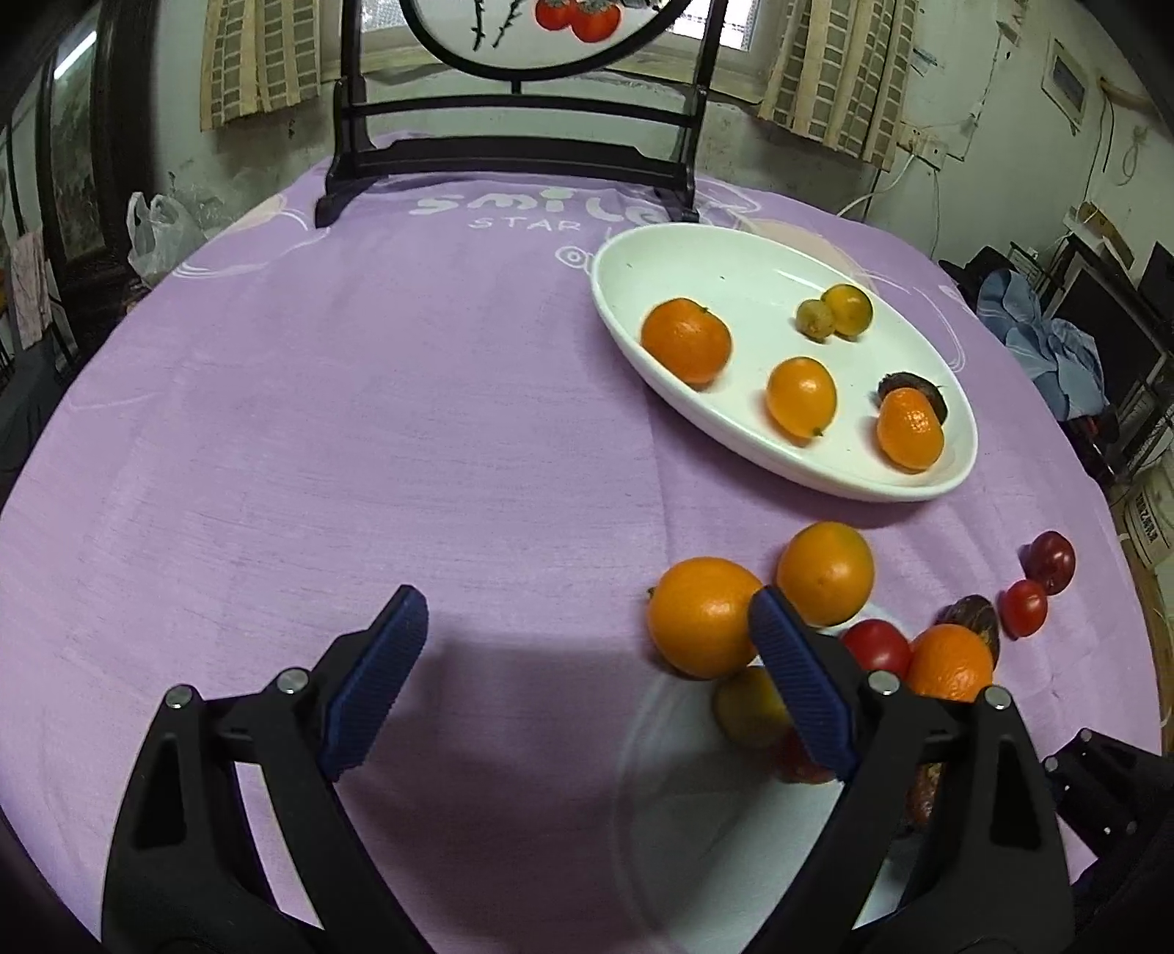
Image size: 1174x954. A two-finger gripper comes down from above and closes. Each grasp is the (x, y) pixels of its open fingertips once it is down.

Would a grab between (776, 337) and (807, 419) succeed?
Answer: No

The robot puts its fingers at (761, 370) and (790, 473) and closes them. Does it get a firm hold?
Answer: Yes

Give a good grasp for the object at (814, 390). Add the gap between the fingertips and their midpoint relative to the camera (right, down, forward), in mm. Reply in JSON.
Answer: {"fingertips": [[739, 385], [836, 453]], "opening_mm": 59, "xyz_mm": [98, -23, 204]}

